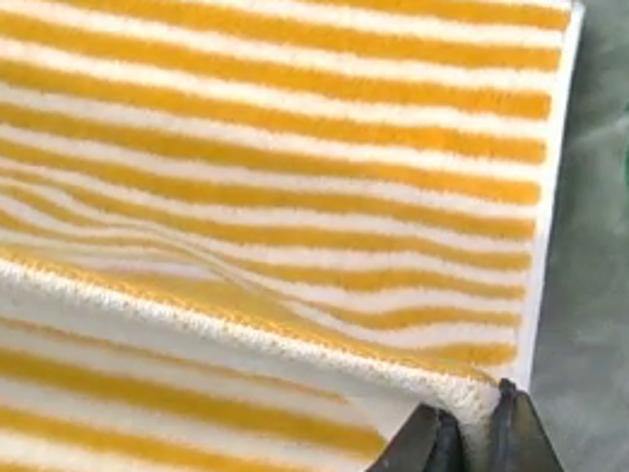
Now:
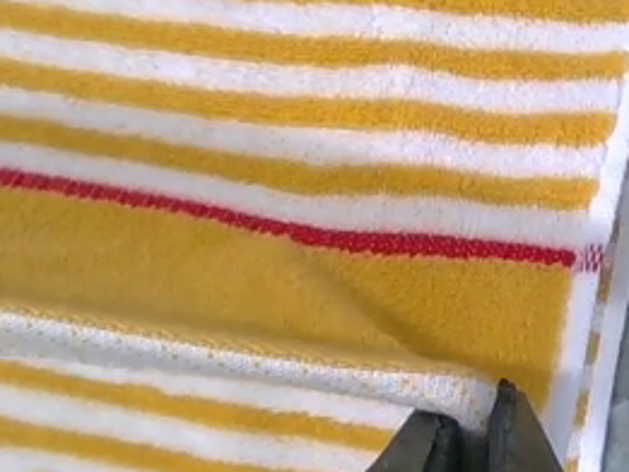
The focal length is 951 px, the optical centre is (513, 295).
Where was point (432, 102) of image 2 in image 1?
[306, 458]
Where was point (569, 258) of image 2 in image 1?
out of view
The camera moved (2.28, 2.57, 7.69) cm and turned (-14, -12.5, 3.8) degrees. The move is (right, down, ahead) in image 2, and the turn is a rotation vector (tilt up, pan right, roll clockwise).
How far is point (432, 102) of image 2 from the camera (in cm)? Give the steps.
Match in image 1: (306, 458)
Lens distortion: small
With the camera's turn undone = (306, 458) rotated by (14, 12.5, -3.8) degrees = (522, 228)
Parallax in y = 228 − 102 = 126 px
Pixels from centre = 228 − 295 = -67 px
Depth = (focal length × move down − pixels from centre × move ahead) ÷ parallax = (951 × 2.57 − (-67) × 7.69) ÷ 126 = (2444.07 − (-515.23)) ÷ 126 = 2959.3 ÷ 126 = 23.5 cm
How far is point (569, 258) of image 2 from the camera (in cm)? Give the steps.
Match in image 1: out of view, so can't triangulate
Depth ≈ 23.1 cm
